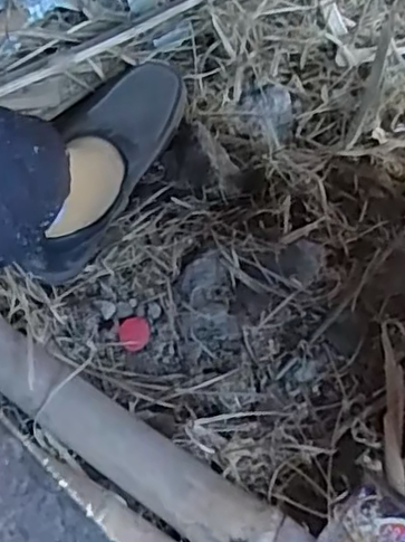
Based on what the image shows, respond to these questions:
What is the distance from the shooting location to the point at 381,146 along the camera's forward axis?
2.441 feet

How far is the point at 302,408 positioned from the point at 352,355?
0.067 metres

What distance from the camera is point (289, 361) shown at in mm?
642

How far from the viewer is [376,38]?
789 millimetres

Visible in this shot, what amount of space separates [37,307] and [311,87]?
1.322ft

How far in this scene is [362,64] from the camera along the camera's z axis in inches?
30.37

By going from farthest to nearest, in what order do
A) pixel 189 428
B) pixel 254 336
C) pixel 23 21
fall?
pixel 23 21 → pixel 254 336 → pixel 189 428

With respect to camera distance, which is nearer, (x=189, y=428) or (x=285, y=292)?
(x=189, y=428)

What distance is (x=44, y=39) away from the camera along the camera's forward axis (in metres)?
0.752

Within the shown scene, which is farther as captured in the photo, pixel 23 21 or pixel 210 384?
pixel 23 21

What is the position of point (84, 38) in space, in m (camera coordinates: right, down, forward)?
(-0.135, -0.266, 0.749)

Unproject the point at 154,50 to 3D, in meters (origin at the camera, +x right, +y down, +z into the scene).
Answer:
(-0.056, -0.257, 0.775)

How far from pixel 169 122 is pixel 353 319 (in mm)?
265

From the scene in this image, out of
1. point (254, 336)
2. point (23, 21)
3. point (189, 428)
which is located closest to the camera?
point (189, 428)

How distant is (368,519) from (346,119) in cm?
41.0

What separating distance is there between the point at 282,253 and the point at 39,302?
0.235 meters

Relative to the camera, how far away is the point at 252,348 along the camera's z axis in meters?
0.656

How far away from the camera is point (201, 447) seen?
571 millimetres

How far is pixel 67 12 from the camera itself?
79.5 centimetres

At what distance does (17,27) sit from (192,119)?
23.0cm

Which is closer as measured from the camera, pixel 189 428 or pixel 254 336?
pixel 189 428

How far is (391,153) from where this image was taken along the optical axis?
744 millimetres

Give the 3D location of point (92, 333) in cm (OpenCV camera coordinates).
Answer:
(-10.7, 5.9, 64.8)
